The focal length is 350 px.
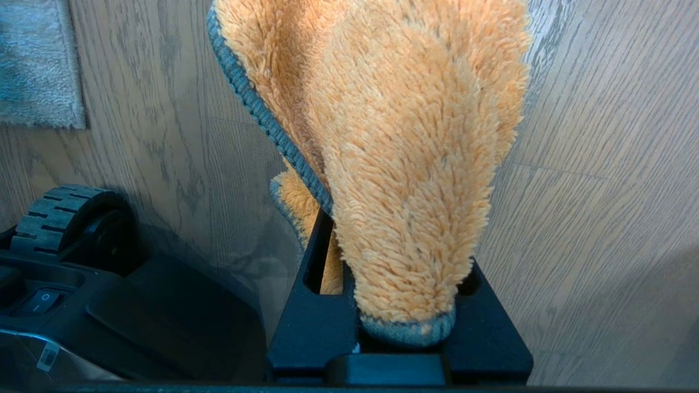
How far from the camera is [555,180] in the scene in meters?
0.403

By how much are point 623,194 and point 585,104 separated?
0.414 ft

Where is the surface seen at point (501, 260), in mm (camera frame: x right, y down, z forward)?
(197, 82, 454)

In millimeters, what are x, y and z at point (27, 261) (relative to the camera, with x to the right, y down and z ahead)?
(-318, 63, 339)

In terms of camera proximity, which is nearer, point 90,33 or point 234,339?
point 90,33

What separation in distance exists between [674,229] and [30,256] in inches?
28.61

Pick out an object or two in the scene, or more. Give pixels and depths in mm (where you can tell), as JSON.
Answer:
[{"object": "black base housing", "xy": [136, 327], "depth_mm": 339}, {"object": "orange cloth", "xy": [404, 141]}]

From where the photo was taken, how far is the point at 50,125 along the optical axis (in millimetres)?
416

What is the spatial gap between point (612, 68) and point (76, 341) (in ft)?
1.831

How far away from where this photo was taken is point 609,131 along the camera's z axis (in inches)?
14.81

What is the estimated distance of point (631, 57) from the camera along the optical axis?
344 mm

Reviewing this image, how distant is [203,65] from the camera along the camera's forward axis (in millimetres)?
389

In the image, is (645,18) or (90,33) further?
(90,33)

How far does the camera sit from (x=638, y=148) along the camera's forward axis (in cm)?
38.2

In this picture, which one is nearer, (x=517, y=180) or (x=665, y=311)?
(x=517, y=180)

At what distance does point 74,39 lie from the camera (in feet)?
1.258

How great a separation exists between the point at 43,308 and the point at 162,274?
0.488 feet

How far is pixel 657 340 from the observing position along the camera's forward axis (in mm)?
498
